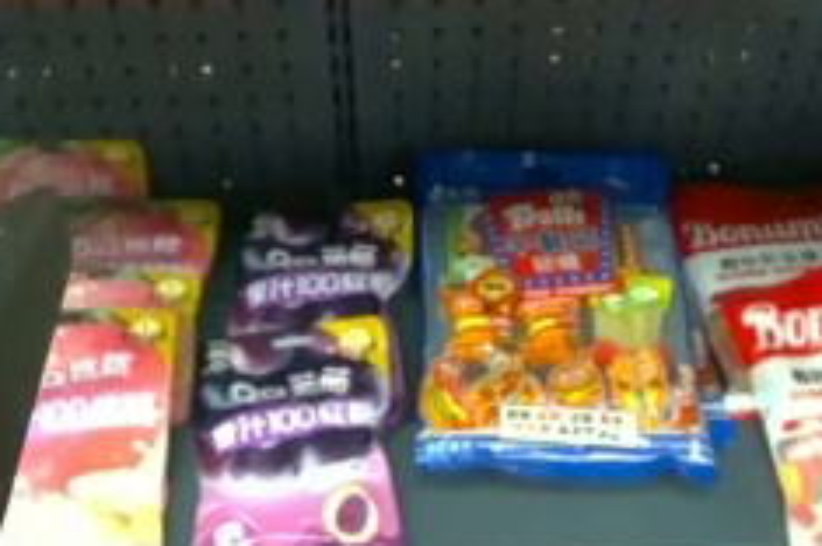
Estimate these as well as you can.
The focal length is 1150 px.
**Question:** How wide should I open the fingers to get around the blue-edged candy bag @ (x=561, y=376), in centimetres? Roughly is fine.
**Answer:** 15 centimetres

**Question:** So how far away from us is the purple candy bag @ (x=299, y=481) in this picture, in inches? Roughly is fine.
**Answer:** 24 inches

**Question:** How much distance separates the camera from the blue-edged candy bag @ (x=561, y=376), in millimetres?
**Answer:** 633 millimetres

